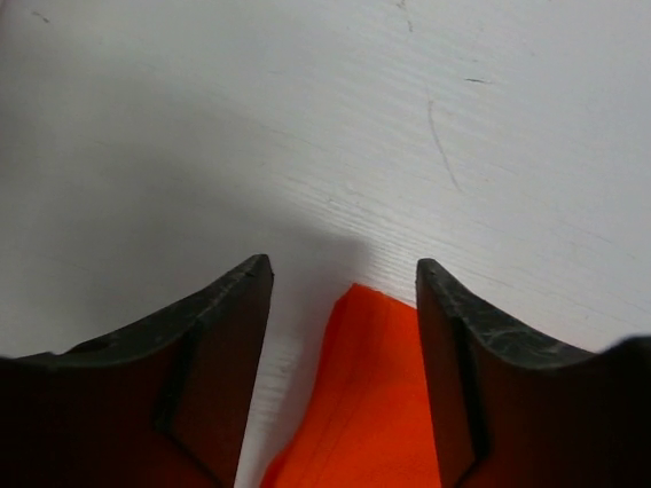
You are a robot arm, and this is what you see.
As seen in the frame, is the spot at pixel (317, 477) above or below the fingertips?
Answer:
Below.
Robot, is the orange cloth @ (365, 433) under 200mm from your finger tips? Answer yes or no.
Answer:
Yes.
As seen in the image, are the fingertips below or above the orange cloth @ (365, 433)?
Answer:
Above.
